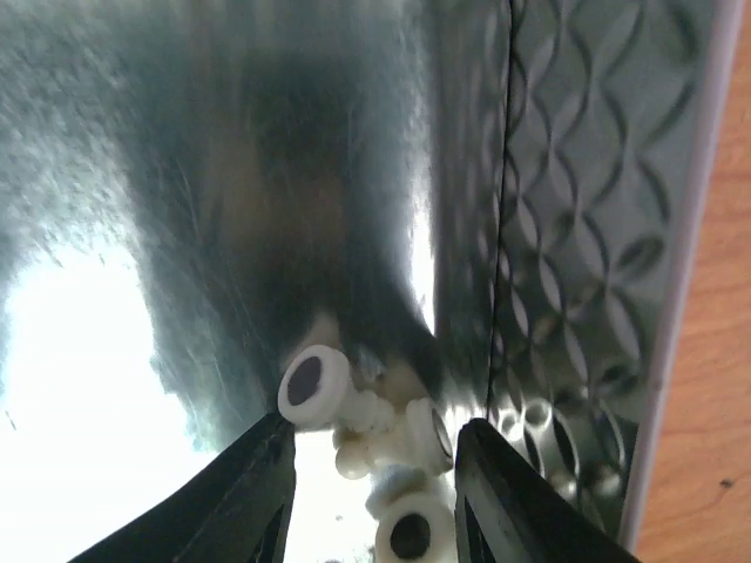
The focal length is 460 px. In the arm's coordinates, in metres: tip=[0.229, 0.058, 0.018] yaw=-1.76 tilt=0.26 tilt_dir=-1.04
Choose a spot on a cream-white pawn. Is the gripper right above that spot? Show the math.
Cream-white pawn: pixel (415, 442)
Spot straight below the gripper: (378, 424)
Error right in the image ≈ 0.007 m
Error up in the image ≈ -0.005 m
Image right, in the arm's axes = (cos(yaw), sin(yaw)) = (cos(-1.76), sin(-1.76)) = (-0.188, -0.982)
Image up, in the arm's axes = (-sin(yaw), cos(yaw)) = (0.982, -0.188)
Move = error right · image right + error up · image up = 0.007 · (-0.188, -0.982) + (-0.005) · (0.982, -0.188) = (-0.006, -0.006) m
New position = tip + move = (0.229, 0.058) + (-0.006, -0.006) = (0.223, 0.052) m
Distance to move = √((-0.006)² + (-0.006)²) = 0.008 m
Lined up (within 0.02 m)? 0.008 < 0.02, so yes
